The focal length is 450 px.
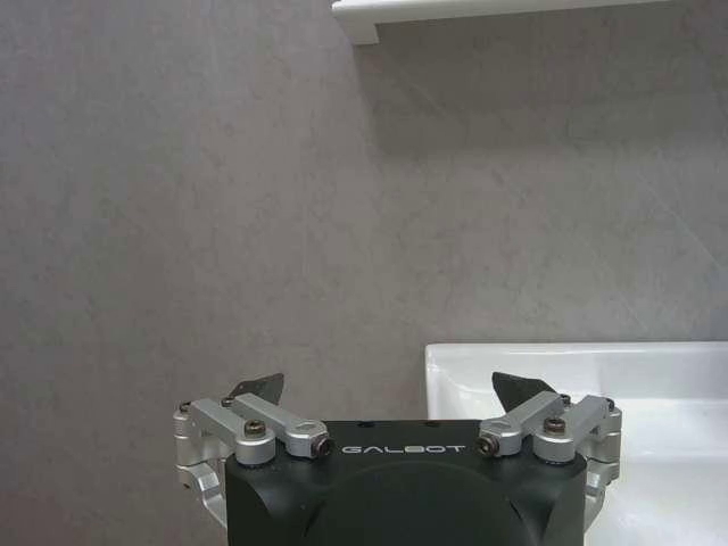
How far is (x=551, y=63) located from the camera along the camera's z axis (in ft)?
1.571

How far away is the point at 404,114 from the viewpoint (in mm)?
511

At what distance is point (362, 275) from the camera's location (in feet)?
1.891

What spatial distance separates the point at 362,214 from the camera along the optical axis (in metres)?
0.552

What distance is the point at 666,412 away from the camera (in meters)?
0.531

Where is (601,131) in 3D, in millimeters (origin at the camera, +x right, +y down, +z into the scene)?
(262, -163, 495)

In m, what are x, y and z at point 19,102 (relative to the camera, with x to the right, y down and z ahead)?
(-0.433, -0.219, 0.556)

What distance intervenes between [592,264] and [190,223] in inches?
19.93

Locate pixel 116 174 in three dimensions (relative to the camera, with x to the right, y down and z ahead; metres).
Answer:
(-0.319, -0.132, 0.570)

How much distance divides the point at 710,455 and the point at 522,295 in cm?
25.4

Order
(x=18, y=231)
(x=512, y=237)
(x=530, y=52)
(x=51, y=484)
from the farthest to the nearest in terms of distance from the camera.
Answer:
1. (x=51, y=484)
2. (x=18, y=231)
3. (x=512, y=237)
4. (x=530, y=52)

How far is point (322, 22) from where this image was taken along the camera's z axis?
1.614 ft

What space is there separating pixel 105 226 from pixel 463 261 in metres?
0.473

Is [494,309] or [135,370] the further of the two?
[135,370]

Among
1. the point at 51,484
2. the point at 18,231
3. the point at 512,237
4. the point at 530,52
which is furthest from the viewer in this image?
the point at 51,484

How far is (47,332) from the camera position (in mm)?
653

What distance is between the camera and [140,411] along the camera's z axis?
67.9 cm

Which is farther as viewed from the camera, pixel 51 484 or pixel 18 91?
pixel 51 484

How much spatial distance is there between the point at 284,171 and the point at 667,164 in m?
0.439

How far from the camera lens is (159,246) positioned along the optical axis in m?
0.593

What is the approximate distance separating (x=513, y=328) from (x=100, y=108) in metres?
0.586

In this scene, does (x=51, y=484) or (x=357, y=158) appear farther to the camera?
(x=51, y=484)

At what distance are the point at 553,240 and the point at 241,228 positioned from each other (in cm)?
38.7
